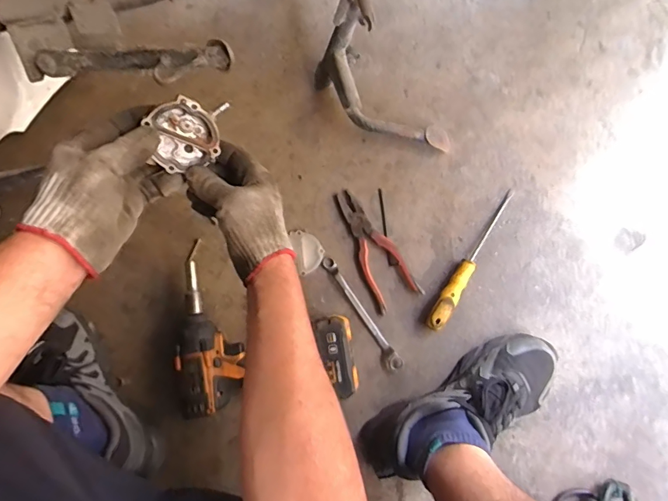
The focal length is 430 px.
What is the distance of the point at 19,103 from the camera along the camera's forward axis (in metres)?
0.681

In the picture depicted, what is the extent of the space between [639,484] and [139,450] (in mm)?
724

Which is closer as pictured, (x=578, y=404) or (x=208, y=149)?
(x=208, y=149)

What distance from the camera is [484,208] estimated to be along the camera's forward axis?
655 millimetres

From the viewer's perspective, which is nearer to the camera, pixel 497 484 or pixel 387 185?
pixel 497 484

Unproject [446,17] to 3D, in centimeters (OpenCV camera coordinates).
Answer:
(19.8, -40.5, 72.7)

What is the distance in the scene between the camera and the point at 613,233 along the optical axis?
25.39 inches

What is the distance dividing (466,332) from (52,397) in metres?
0.547

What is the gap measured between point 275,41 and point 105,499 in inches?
26.49

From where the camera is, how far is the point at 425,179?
667 mm

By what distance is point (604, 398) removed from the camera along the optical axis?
2.014ft

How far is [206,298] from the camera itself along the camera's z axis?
0.680 metres

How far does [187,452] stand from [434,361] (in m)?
0.386

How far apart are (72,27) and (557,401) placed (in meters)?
0.811

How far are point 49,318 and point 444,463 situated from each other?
1.289 ft

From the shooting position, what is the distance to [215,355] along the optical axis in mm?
612

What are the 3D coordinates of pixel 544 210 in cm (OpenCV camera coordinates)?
(33.6, -6.4, 65.1)

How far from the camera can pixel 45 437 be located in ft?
1.265

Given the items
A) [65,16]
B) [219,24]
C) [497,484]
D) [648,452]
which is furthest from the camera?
[219,24]

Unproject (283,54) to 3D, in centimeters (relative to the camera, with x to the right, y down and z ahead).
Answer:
(-8.3, -33.3, 73.5)

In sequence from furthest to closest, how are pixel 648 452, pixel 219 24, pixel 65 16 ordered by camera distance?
pixel 219 24
pixel 648 452
pixel 65 16

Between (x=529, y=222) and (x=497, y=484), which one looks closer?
(x=497, y=484)

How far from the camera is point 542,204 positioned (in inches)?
25.73
